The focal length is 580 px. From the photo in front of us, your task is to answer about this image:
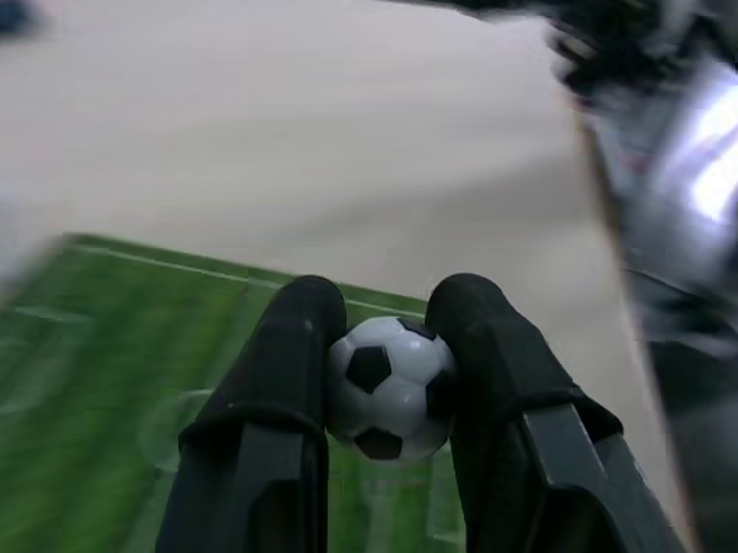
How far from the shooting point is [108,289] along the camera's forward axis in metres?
0.273

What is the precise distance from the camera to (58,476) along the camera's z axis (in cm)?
19.6

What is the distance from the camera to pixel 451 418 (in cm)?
8.2

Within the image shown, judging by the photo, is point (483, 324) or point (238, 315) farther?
point (238, 315)

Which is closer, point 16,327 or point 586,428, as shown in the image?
point 586,428

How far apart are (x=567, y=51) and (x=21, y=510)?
36.4 centimetres

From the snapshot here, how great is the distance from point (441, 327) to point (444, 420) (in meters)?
0.015

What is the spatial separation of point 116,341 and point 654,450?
22.9cm

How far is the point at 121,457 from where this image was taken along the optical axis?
20.5cm

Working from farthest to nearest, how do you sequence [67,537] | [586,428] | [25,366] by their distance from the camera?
[25,366], [67,537], [586,428]

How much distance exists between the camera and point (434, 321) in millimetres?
94

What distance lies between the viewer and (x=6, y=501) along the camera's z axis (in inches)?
7.39

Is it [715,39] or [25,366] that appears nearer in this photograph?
[25,366]

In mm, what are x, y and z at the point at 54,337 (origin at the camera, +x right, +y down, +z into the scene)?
(-140, 27, 246)

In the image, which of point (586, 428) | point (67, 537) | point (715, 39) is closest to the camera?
point (586, 428)

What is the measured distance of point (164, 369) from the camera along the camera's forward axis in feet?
0.782

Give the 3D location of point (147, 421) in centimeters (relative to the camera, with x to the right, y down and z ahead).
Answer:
(-8.6, 5.7, 21.8)

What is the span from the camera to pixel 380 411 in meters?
0.079

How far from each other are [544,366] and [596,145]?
0.409 m

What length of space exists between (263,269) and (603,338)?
17.0 cm

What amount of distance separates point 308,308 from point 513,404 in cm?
3.3

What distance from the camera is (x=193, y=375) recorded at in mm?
238

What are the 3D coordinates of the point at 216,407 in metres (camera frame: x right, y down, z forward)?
(-0.017, 0.015, 0.064)
